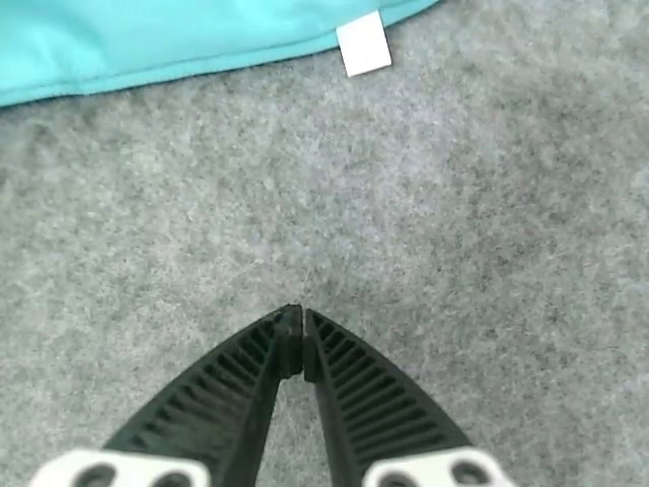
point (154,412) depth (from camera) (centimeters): 8.6
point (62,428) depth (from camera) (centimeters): 13.3
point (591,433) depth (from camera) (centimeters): 14.0
